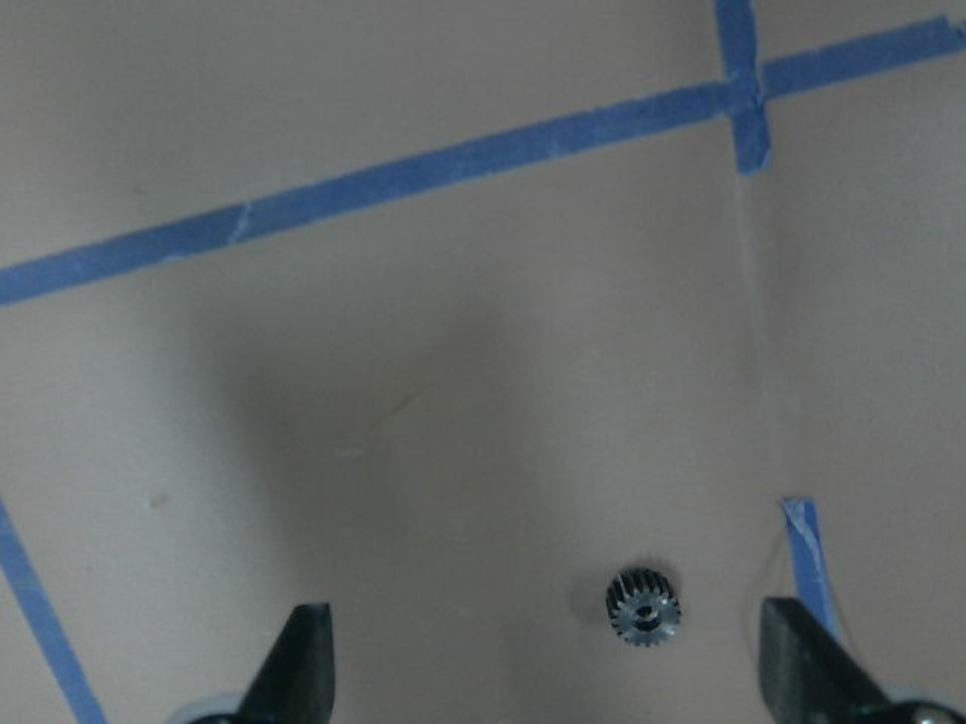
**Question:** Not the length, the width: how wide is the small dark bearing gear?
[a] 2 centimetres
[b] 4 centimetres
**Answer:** a

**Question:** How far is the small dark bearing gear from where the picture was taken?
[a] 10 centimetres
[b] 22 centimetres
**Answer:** b

